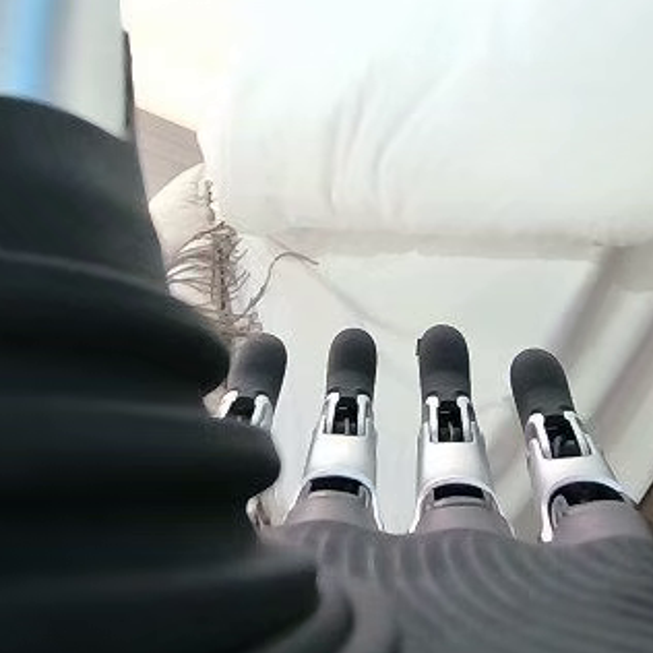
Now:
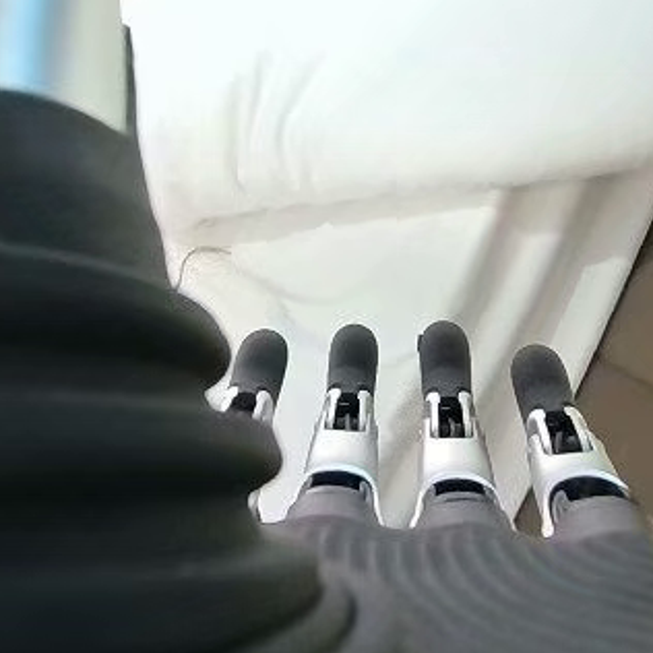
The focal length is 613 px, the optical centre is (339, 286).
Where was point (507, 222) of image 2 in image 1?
[607, 278]
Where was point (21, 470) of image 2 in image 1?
on the gripper
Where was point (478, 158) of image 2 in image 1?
[583, 213]
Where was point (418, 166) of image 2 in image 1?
[518, 213]
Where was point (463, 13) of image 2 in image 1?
[581, 61]
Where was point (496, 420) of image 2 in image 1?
hidden
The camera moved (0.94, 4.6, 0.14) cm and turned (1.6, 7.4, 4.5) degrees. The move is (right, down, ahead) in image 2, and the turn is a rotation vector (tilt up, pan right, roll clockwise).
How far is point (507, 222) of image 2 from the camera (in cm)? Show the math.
In image 1: (607, 278)
Lens distortion: small
With the camera's turn undone = (607, 278) rotated by (-1.6, -7.4, -4.5) degrees = (517, 278)
Parallax in y = 278 - 222 = 56 px
Pixels from centre = 278 - 286 = -8 px
Depth = (focal length * move down - pixels from centre * move ahead) / parallax = (613 * 4.6 - (-8) * 0.14) / 56 = (2819.8 - (-1.12)) / 56 = 2820.92 / 56 = 50.4 cm
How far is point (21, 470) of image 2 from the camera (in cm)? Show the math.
In image 1: it moves with the camera, so can't triangulate
Depth ~ 4.7 cm
